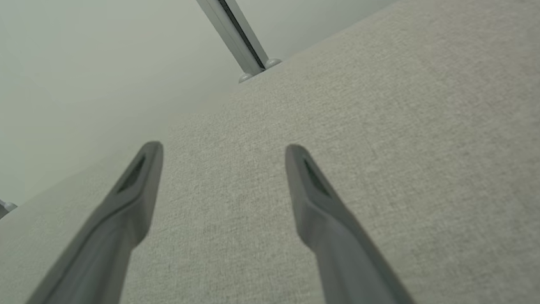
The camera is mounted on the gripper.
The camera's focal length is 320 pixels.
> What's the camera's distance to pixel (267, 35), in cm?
64 cm
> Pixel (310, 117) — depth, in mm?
275 mm
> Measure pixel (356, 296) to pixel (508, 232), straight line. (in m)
0.13 m
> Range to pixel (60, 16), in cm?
58 cm
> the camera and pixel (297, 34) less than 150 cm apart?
yes
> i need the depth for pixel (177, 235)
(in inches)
10 in
